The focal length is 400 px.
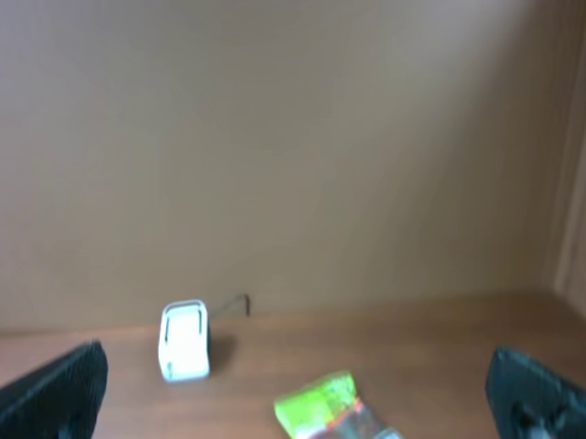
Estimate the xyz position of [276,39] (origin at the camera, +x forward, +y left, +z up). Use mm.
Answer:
(667, 28, 305)

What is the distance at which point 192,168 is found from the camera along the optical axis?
2.502ft

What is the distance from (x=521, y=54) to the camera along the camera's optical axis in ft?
2.221

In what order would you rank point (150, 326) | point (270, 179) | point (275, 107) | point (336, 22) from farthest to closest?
1. point (150, 326)
2. point (270, 179)
3. point (275, 107)
4. point (336, 22)

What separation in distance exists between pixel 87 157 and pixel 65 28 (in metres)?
0.224

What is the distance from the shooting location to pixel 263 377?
2.403 ft

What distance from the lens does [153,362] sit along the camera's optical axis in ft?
2.627

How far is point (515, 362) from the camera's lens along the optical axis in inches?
3.25

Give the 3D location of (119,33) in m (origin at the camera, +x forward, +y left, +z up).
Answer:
(0.664, 0.293, 0.314)

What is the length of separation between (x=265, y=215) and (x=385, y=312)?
34.1 centimetres

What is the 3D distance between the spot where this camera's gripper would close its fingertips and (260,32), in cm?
66.8

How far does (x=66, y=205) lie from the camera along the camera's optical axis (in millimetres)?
797

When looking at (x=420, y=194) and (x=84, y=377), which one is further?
(x=420, y=194)

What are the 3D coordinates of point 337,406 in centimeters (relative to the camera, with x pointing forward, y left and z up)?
(61.9, -7.0, -29.4)

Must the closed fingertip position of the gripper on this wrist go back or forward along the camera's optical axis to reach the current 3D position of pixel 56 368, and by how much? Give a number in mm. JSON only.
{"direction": "back", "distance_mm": 18}

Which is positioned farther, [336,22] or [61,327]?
[61,327]

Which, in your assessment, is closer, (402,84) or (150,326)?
(402,84)

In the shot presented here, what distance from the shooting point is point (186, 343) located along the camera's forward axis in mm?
744

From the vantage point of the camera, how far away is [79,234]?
82.5cm

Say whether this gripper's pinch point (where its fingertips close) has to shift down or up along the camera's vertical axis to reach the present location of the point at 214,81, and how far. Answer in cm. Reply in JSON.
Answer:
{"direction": "up", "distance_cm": 27.8}

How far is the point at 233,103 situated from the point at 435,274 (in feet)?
1.826

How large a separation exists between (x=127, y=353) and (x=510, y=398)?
2.907 ft

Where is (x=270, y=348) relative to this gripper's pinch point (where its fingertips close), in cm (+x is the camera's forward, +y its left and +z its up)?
(70.9, 4.6, -22.7)

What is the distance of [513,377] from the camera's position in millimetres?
83

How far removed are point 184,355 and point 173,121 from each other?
0.432 meters

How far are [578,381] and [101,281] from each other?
929 mm

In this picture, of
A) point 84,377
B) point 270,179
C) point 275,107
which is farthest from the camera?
point 270,179
